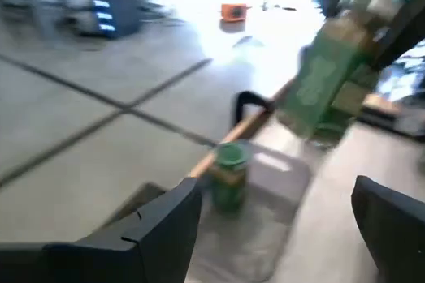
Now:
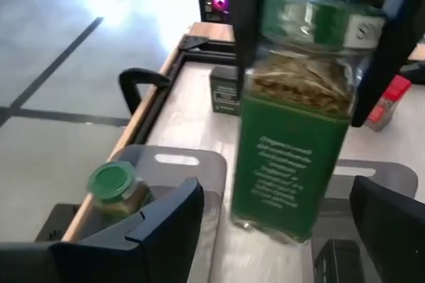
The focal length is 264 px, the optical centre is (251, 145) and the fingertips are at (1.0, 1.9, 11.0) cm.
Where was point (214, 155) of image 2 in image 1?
[305, 166]
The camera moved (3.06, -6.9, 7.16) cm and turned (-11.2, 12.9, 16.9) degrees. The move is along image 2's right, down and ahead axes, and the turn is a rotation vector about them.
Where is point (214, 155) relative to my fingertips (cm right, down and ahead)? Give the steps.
Same point in image 1: (305, 166)
Lens distortion: small
Without the rotation = (305, 166) rotated by (11.2, -12.9, -16.9) degrees = (242, 107)
Shift in y = 107 - 155 = -48 px
Pixels from centre = 107 - 145 = -38 px
Depth = (focal length · move down - pixels from centre · move ahead) / shift = (264 · (-6.9) - (-38) · 7.16) / (-48) = (-1821.6 - (-272.08)) / (-48) = -1549.52 / (-48) = 32.3 cm
Right of the camera = (x - centre x) · depth / focal length = (214 - 251) · 32.3 / 264 = -4.5 cm
Down from the camera = (y - centre y) · depth / focal length = (155 - 145) · 32.3 / 264 = 1.2 cm
Offset = (right, down, depth) - fingertips = (-4.5, 1.2, 32.3) - (1.0, 1.9, 11.0) = (-5.5, -0.7, 21.3) cm
Is that point where the fingertips would close? no
